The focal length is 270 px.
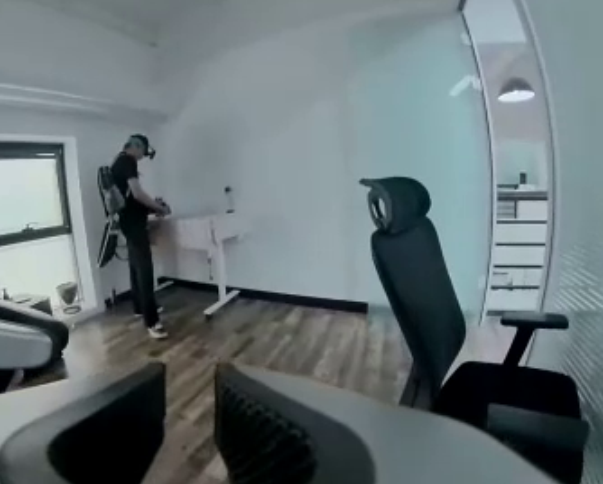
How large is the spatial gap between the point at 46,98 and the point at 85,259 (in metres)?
1.593

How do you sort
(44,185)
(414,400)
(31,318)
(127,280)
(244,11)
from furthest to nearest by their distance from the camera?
(127,280) > (244,11) > (44,185) > (414,400) > (31,318)

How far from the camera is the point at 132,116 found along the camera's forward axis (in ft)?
7.698

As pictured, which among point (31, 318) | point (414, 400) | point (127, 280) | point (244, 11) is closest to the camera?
point (31, 318)

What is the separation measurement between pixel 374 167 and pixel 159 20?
2.934 m

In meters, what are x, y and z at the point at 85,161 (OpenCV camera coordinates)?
(-2.036, -0.815, 2.005)

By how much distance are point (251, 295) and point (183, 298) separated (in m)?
0.765

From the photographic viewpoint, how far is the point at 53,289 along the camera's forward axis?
75.15 inches

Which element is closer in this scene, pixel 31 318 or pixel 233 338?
pixel 31 318

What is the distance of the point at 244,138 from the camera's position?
2460mm

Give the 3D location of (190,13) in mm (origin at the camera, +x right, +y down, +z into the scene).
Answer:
(-1015, -2575, 2307)

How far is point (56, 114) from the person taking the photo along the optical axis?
164.6 cm

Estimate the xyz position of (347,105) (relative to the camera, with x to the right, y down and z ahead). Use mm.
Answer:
(419, -1081, 2161)

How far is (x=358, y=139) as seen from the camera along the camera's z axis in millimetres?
2200

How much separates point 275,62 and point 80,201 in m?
2.292

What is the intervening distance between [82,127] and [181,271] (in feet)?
6.538

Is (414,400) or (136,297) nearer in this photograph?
(414,400)

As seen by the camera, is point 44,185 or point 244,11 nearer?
point 44,185

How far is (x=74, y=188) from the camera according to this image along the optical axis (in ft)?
6.472

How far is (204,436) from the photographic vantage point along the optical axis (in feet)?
3.581

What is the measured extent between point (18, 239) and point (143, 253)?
1257mm

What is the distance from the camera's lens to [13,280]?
4.973 ft

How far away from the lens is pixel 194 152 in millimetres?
2632
